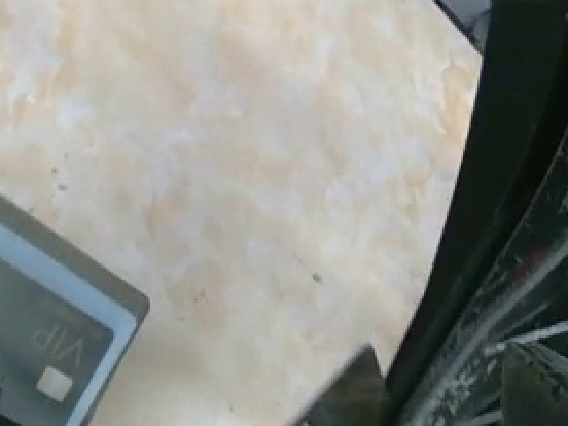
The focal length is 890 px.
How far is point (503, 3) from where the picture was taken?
23.0cm

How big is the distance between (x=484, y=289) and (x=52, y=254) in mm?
152

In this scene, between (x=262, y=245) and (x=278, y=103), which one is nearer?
(x=262, y=245)

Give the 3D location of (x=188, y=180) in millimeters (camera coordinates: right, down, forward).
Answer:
(-44, -15, 404)

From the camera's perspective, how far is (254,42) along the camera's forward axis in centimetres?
47.8

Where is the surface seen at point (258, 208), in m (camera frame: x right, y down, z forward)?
(-0.013, -0.002, 0.429)

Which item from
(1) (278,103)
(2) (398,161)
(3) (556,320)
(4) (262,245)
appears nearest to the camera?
(3) (556,320)

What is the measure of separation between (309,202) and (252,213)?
44 mm

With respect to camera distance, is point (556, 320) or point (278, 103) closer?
point (556, 320)

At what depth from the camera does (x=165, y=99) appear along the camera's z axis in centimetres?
41.4

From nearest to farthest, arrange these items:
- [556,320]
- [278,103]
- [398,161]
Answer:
[556,320] → [278,103] → [398,161]

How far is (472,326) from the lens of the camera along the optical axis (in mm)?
218

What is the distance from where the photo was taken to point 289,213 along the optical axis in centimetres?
44.5

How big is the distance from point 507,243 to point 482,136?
1.18 inches

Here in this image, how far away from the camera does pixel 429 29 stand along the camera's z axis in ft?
2.035

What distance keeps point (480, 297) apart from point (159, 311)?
17.6 cm

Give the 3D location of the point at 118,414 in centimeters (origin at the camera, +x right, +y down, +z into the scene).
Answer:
(-6.3, 7.6, 33.0)

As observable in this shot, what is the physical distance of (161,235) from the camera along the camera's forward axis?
380 mm

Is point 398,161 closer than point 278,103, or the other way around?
point 278,103

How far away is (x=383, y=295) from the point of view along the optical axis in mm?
471

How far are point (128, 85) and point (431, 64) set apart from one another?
26.7cm

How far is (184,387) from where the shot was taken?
357 millimetres

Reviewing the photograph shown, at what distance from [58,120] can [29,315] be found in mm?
103
